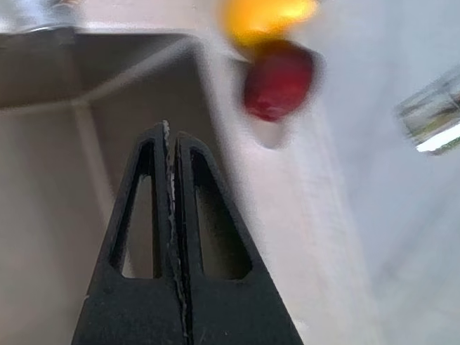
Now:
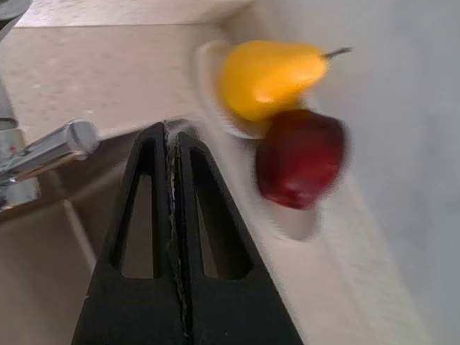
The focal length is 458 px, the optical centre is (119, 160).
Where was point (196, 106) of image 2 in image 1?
[201, 25]
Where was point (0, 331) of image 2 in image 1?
[12, 192]
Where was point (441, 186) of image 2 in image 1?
[390, 120]
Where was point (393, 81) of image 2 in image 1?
[368, 28]
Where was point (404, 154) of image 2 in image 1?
[366, 91]
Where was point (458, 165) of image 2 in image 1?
[406, 104]
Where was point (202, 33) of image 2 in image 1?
out of view
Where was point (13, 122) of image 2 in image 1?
out of view
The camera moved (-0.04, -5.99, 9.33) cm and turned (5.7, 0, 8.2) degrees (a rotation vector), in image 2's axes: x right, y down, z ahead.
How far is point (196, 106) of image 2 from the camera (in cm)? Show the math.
In image 1: (201, 25)
Lens distortion: small
Without the rotation = (201, 25) rotated by (-5.7, 0, -8.2) degrees = (183, 63)
Parallax in y = 63 - 106 = -43 px
Pixels from centre = 63 - 160 = -97 px
Depth = (focal length · move down - pixels from centre · move ahead) / parallax = (458 · (-5.99) - (-97) · 9.33) / (-43) = (-2743.42 - (-905.01)) / (-43) = -1838.41 / (-43) = 42.8 cm
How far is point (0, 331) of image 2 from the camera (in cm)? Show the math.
In image 1: (12, 192)
Lens distortion: small
Without the rotation = (12, 192) rotated by (-5.7, 0, -8.2) degrees = (20, 253)
Parallax in y = 253 - 331 = -78 px
Pixels from centre = 253 - 160 = 93 px
Depth = (focal length · move down - pixels from centre · move ahead) / parallax = (458 · (-5.99) - 93 · 9.33) / (-78) = (-2743.42 - 867.69) / (-78) = -3611.11 / (-78) = 46.3 cm
